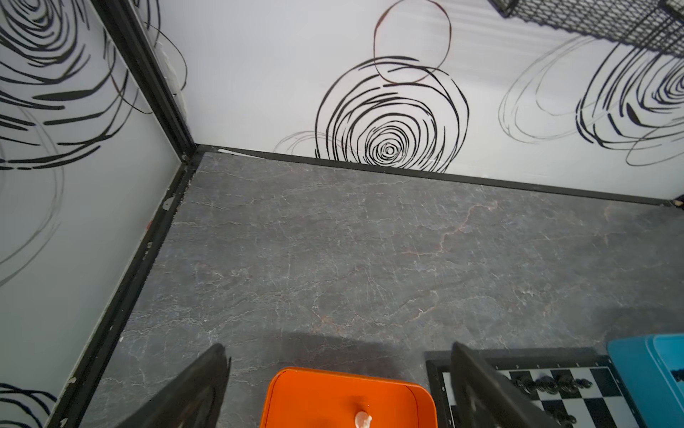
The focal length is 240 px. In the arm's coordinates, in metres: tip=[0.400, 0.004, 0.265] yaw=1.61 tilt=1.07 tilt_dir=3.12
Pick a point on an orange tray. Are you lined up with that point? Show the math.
Orange tray: pixel (312, 398)
Spot straight below the gripper: (316, 382)
Error right in the image ≈ -0.004 m
Error up in the image ≈ -0.016 m
Image right, in the arm's axes = (cos(yaw), sin(yaw)) = (cos(1.61), sin(1.61)) = (-0.039, 0.999)
Image up, in the arm's axes = (-sin(yaw), cos(yaw)) = (-0.999, -0.039)
Move = error right * image right + error up * image up = -0.004 * (-0.039, 0.999) + (-0.016) * (-0.999, -0.039) = (0.016, -0.003) m
New position = tip + move = (0.400, 0.004) + (0.016, -0.003) = (0.416, 0.001) m
Length of the move = sqrt(0.016^2 + (-0.003)^2) = 0.016 m
Lined up (within 0.02 m)? 0.016 < 0.02, so yes
